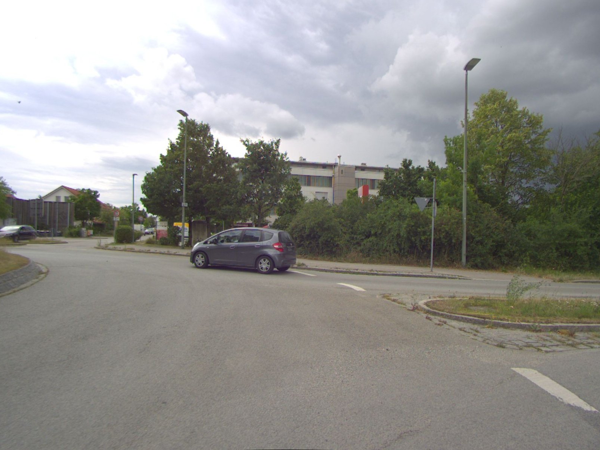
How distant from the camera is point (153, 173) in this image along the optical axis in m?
24.8

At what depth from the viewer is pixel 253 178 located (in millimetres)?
25348

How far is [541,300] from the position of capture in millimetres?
6922

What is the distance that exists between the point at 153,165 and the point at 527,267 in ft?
71.7

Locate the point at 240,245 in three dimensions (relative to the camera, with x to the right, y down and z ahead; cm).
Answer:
(-200, 66, 1227)

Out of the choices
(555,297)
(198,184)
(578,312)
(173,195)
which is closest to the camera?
(578,312)

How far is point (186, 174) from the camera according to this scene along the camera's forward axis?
82.9 ft

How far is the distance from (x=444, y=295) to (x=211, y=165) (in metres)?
20.3

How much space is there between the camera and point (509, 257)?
52.7ft

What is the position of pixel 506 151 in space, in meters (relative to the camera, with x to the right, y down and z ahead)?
(11.47, -3.90, 20.88)

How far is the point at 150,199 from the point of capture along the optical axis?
87.1 feet

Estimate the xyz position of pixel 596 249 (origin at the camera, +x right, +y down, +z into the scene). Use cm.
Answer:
(1225, 98, 1562)

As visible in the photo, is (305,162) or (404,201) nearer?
(404,201)

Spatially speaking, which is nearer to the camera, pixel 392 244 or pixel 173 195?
pixel 392 244

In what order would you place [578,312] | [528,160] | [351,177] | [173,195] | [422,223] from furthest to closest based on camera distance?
1. [351,177]
2. [173,195]
3. [528,160]
4. [422,223]
5. [578,312]

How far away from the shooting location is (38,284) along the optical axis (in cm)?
672

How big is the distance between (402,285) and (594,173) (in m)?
12.1

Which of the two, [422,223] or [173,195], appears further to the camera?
[173,195]

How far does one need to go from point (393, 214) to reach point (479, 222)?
3635mm

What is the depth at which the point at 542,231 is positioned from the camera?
613 inches

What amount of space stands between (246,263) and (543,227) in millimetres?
12405

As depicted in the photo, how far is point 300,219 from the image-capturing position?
18.1 m

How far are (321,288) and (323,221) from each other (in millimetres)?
9020
